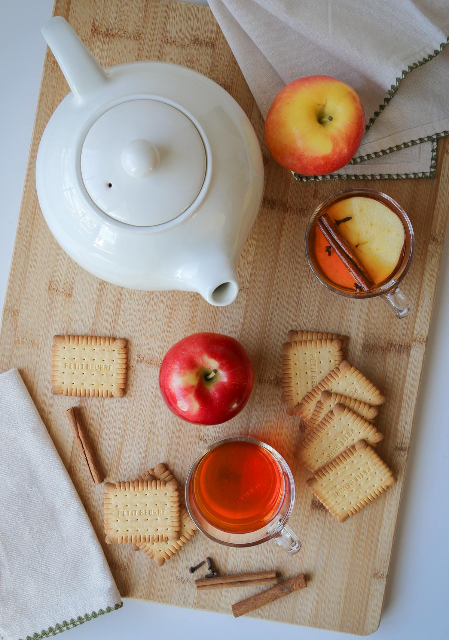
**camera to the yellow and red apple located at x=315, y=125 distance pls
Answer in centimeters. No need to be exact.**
59 centimetres

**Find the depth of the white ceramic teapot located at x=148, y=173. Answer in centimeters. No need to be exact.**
48 centimetres

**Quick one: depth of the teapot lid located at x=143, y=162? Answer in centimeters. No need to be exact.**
48 centimetres

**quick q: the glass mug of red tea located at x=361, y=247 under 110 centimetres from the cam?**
yes

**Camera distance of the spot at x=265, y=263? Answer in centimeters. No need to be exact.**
67 centimetres

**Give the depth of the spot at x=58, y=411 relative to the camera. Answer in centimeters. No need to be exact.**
67 centimetres

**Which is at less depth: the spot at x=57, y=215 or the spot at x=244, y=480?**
the spot at x=57, y=215

